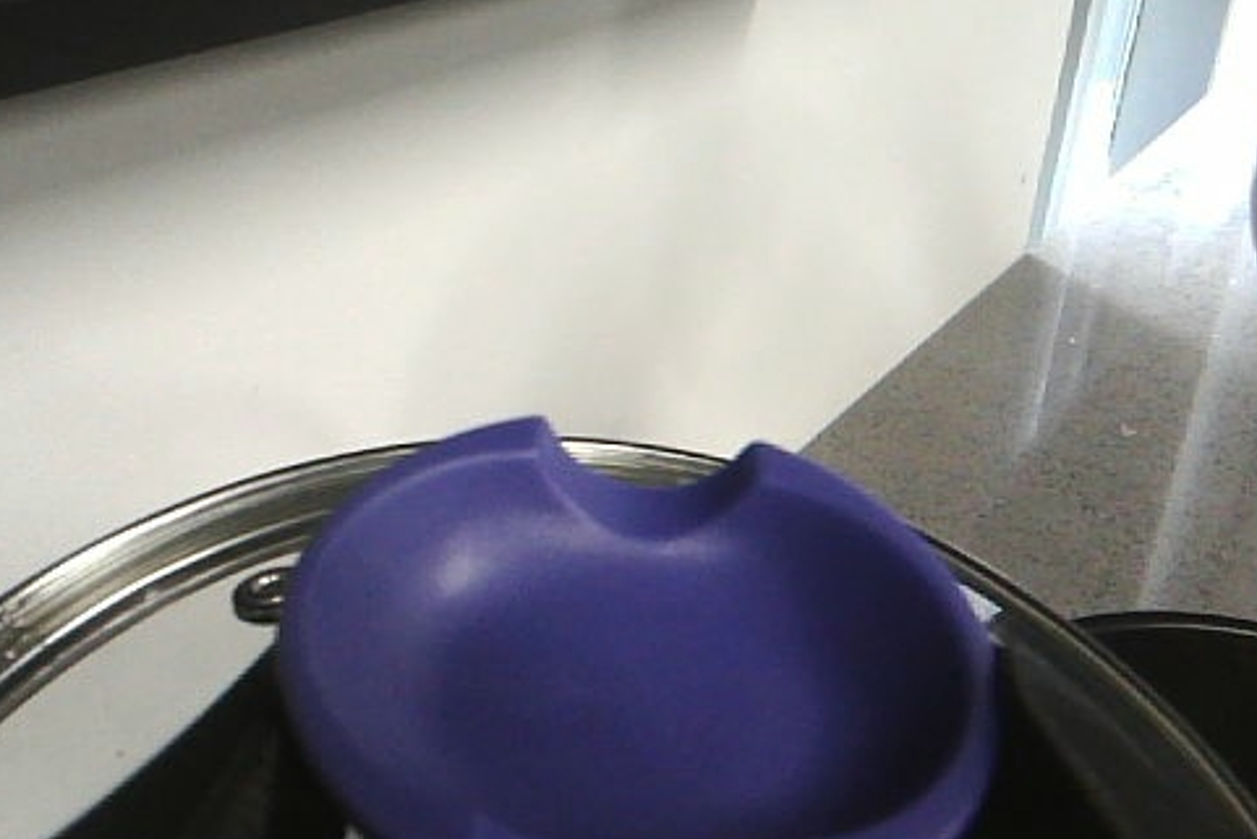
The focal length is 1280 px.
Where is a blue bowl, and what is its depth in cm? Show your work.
Position in the image: (665, 725)
Edge pixels: (281, 654), (995, 736)
Size in pixels = √((995 - 281)² + (736 - 654)²) = 719 px
Real size ≈ 5.7 cm
Depth = focal length × real size / size in pixels = 1280 × 5.7 / 719 = 10.1 cm
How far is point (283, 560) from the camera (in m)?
0.185
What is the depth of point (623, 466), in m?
0.204
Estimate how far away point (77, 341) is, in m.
0.295
